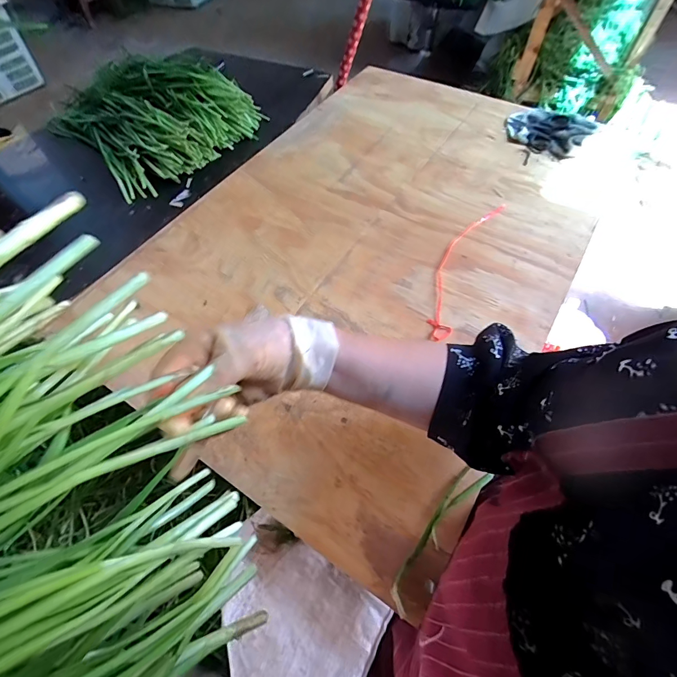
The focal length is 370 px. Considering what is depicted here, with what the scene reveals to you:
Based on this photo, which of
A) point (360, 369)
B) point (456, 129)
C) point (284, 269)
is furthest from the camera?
point (456, 129)

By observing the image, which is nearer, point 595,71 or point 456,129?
point 456,129

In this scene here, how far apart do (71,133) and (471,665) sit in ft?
3.786

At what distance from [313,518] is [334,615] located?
94 mm

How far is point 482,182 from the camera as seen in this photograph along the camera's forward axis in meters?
0.686

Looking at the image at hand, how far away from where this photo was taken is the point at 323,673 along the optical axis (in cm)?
34.8

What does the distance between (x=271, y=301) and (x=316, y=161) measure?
0.349m

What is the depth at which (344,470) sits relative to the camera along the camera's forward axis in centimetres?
41.6

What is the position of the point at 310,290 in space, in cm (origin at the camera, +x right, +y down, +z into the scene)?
(-4.1, -7.1, 54.9)

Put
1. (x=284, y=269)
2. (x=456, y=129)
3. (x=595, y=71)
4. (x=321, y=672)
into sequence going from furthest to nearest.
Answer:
(x=595, y=71) > (x=456, y=129) > (x=284, y=269) > (x=321, y=672)

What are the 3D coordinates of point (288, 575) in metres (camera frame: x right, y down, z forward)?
(-0.056, 0.264, 0.416)

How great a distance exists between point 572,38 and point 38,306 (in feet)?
9.559

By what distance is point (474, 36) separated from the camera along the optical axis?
2002mm

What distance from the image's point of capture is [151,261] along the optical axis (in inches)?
23.31

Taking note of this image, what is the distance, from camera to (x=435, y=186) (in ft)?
2.223

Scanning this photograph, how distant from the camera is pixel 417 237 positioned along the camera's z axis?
61.4 centimetres

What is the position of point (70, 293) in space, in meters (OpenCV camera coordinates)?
(-0.436, -0.073, 0.605)

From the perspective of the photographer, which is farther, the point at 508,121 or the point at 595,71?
the point at 595,71

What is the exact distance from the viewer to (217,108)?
29.33 inches

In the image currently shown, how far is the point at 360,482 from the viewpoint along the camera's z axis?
410 millimetres

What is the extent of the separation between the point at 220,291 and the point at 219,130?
1.334 ft

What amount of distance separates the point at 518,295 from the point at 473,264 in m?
0.082

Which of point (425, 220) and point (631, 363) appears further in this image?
point (425, 220)
